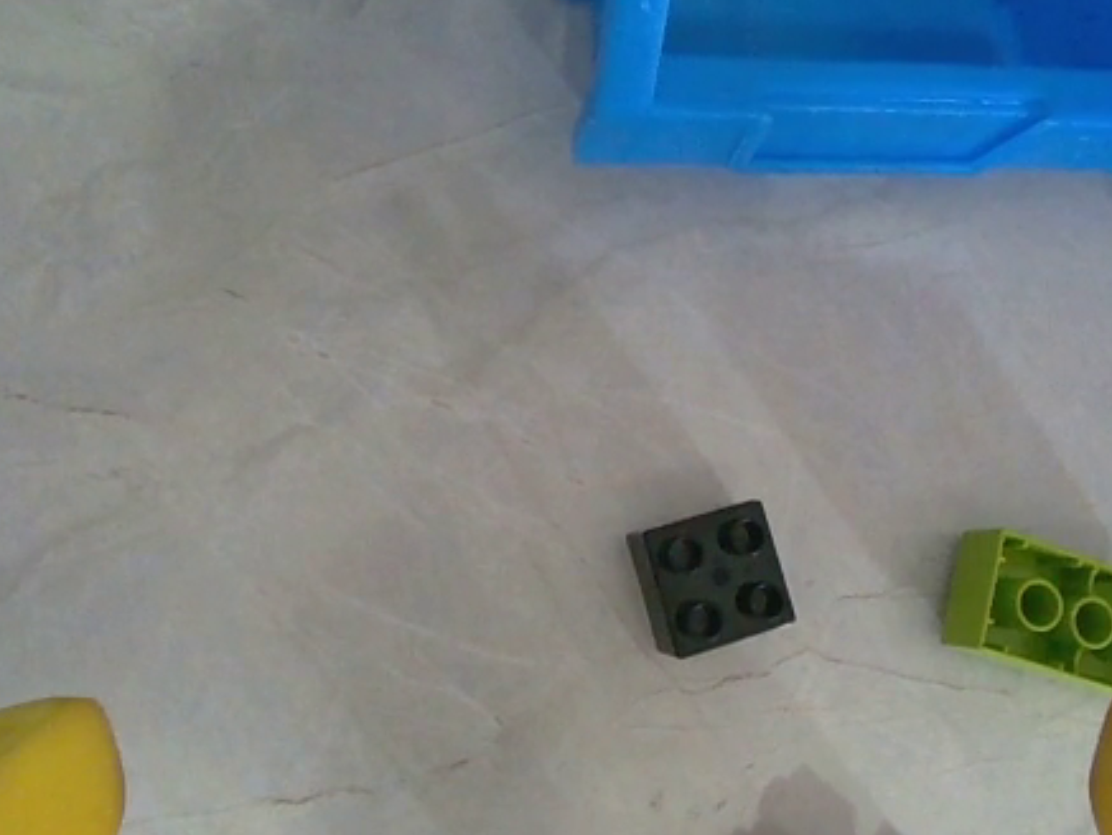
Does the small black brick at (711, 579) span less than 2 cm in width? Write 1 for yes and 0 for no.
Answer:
0
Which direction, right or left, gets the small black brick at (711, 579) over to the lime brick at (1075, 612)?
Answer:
Right.
